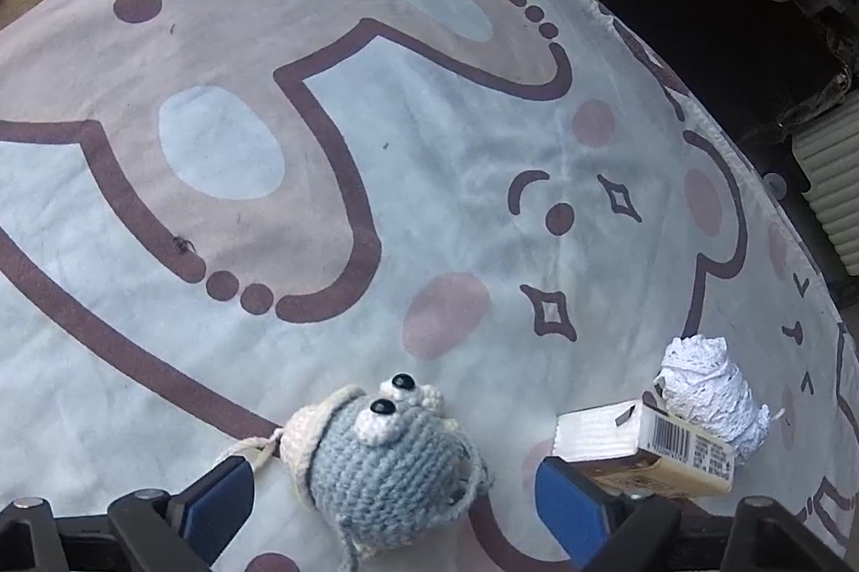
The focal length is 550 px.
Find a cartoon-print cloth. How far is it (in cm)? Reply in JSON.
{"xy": [321, 137], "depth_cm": 23.2}
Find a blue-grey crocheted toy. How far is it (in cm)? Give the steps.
Location: (390, 470)
Opposite edges: (343, 388), (420, 533)
Apparent span = sqrt((420 - 343)^2 + (533 - 388)^2) = 164 px
Actual span ≈ 5.2 cm
Depth = focal length * actual span / apparent span = 550 * 5.2 / 164 = 17.4 cm
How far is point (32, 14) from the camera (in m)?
0.201
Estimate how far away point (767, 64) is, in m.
0.532
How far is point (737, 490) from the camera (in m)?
0.296
